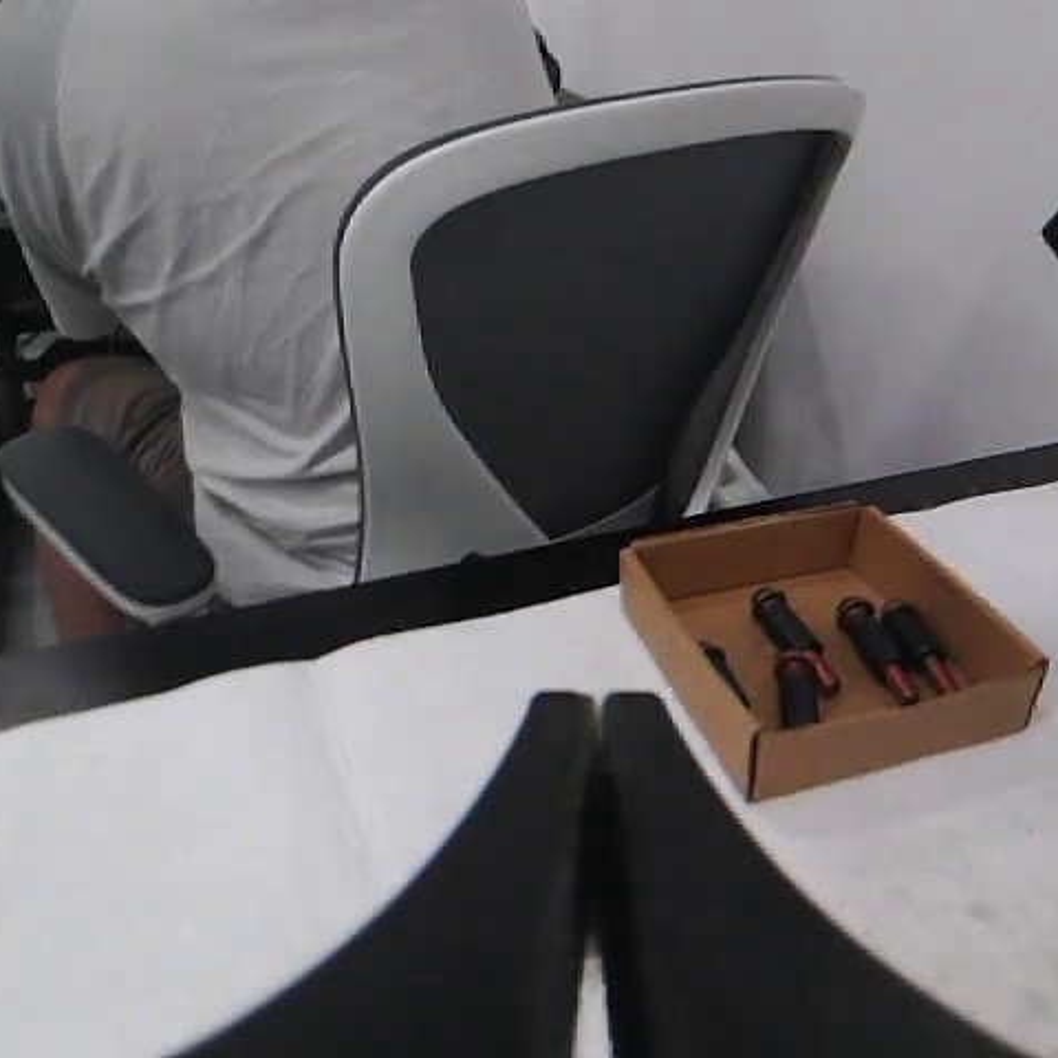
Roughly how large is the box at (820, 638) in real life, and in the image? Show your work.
Real span ≈ 16.1 cm
Edges: (669, 679), (978, 597)
Span in pixels = √((978 - 669)² + (679 - 597)²) = 320 px
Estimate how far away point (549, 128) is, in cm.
61.3
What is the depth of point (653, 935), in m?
0.07
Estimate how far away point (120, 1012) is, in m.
0.38
